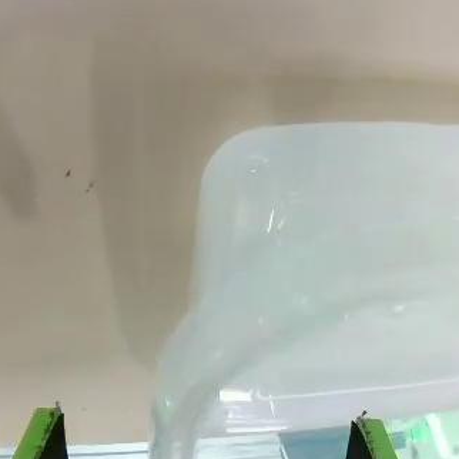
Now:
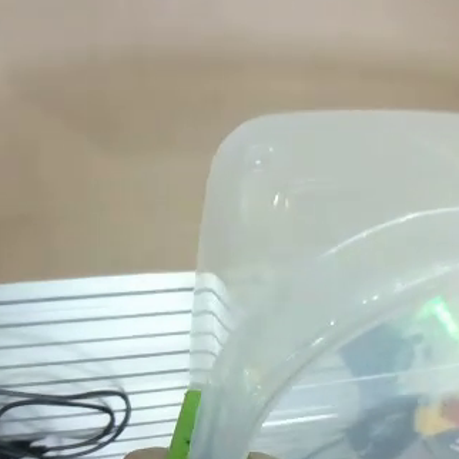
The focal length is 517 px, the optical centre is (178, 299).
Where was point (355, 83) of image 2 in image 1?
[174, 204]
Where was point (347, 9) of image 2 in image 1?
[123, 57]
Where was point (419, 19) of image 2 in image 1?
[327, 49]
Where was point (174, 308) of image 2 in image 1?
hidden
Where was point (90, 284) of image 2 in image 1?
out of view
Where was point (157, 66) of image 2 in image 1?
out of view
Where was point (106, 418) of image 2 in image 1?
out of view
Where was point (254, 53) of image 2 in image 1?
out of view
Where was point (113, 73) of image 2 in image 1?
out of view
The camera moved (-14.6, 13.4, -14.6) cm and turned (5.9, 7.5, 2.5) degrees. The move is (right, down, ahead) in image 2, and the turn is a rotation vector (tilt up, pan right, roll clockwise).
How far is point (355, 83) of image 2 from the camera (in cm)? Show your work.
In image 1: (174, 204)
Lens distortion: too large to triangulate
Depth by eye ≈ 31.8 cm
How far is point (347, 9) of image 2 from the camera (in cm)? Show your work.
In image 1: (123, 57)
Lens distortion: too large to triangulate
Depth by eye ≈ 28.5 cm
